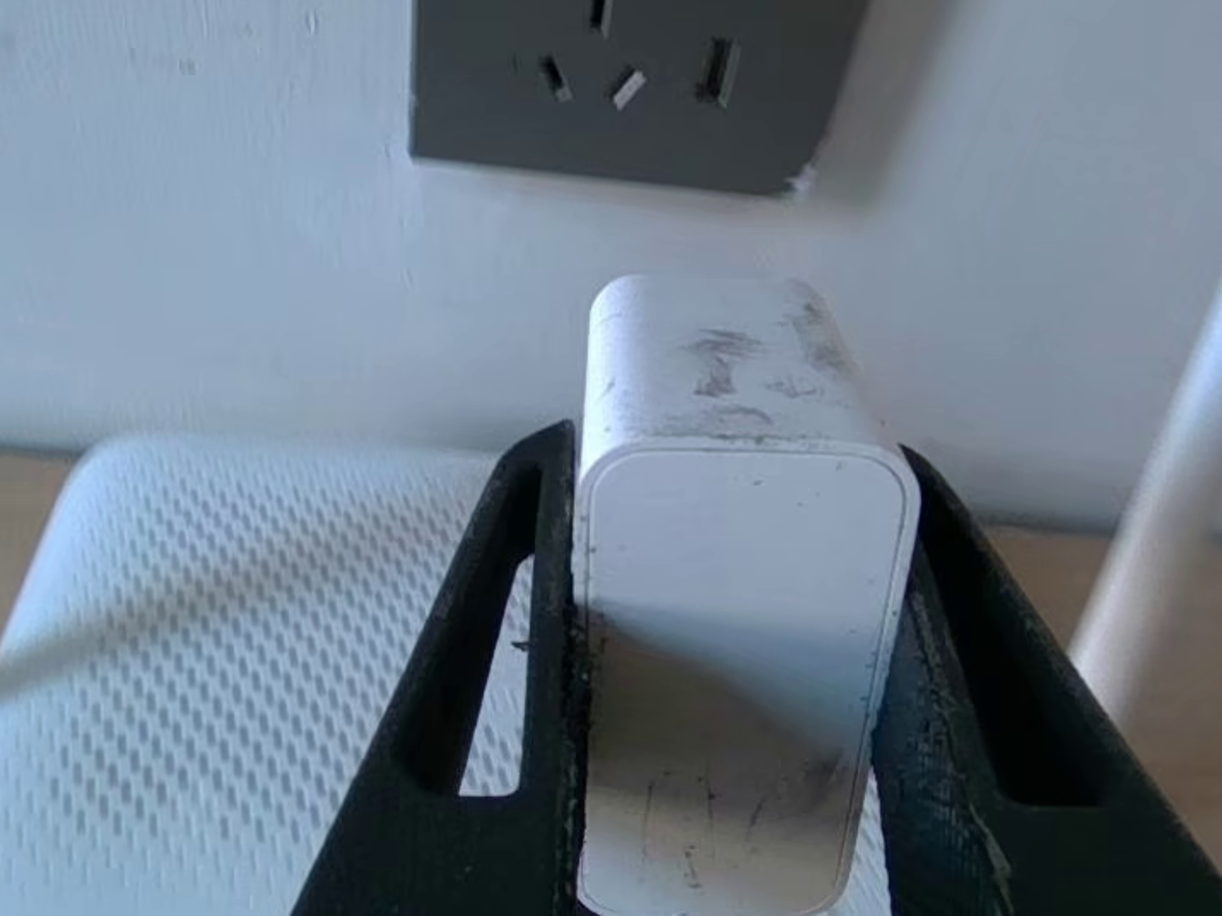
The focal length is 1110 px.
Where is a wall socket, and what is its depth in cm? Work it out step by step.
Location: (636, 17)
Endpoints: (416, 26), (853, 40)
Size in pixels = √((853 - 416)² + (40 - 26)²) = 437 px
Real size ≈ 8.4 cm
Depth = focal length · real size / size in pixels = 1110 · 8.4 / 437 = 21.3 cm
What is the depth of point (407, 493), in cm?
24.8
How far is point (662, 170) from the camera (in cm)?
23.7
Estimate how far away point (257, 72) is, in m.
0.23
